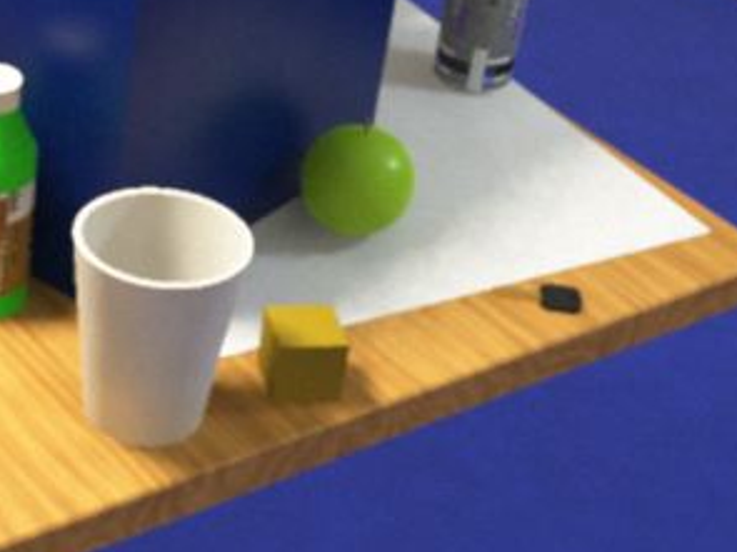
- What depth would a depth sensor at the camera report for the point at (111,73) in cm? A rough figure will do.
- 107 centimetres.
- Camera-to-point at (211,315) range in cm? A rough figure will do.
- 101 centimetres.
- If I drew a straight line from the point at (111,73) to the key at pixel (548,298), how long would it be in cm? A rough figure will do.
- 30 centimetres.
